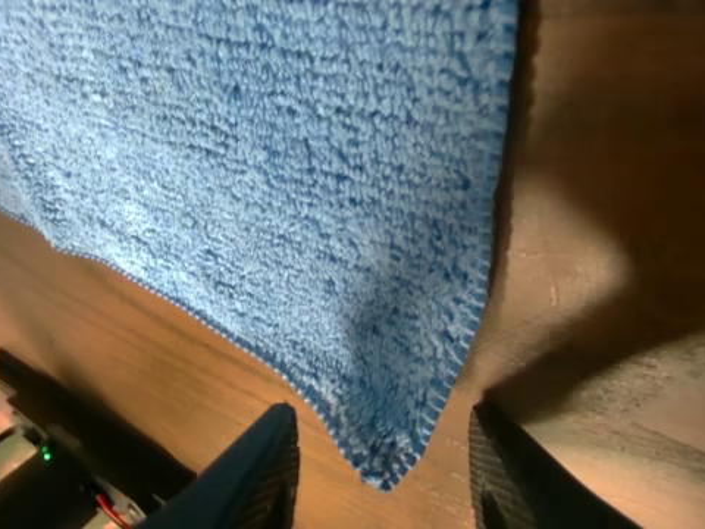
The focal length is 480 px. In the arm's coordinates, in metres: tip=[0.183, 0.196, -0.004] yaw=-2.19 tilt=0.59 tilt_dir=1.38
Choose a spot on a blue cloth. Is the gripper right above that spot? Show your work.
Blue cloth: pixel (243, 147)
Going straight down, the gripper lands at: (391, 419)
Error right in the image ≈ -0.036 m
Error up in the image ≈ 0.048 m
Image right, in the arm's axes = (cos(yaw), sin(yaw)) = (cos(-2.19), sin(-2.19)) = (-0.580, -0.814)
Image up, in the arm's axes = (-sin(yaw), cos(yaw)) = (0.814, -0.580)
Move = error right × image right + error up × image up = -0.036 × (-0.580, -0.814) + 0.048 × (0.814, -0.580) = (0.060, 0.001) m
Target = tip + move = (0.183, 0.196) + (0.060, 0.001) = (0.243, 0.197) m
Length of the move = √(0.060² + 0.001²) = 0.060 m
Lined up (within 0.02 m)? 0.060 ≥ 0.02, so no
